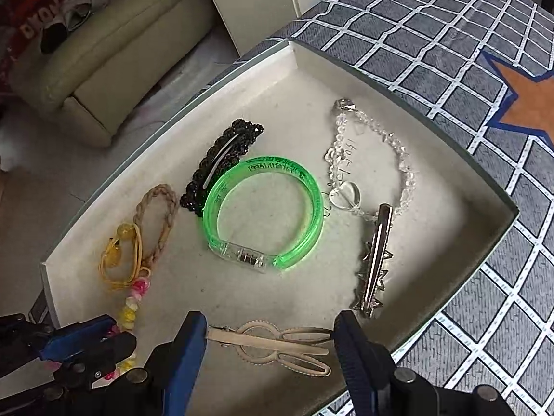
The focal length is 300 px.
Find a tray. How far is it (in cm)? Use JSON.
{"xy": [460, 214], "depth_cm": 15.7}
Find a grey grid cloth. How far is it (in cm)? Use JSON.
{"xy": [521, 297], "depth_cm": 13.5}
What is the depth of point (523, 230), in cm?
14.5
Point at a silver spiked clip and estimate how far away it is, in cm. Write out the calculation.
Position in the image: (377, 253)
Edge pixels: (364, 317), (387, 204)
Size in pixels = √((387 − 364)² + (317 − 204)²) = 115 px
Actual size ≈ 6.5 cm
Distance = focal length × actual size / size in pixels = 300 × 6.5 / 115 = 17.0 cm
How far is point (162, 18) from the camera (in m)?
0.70
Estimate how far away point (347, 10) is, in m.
0.23
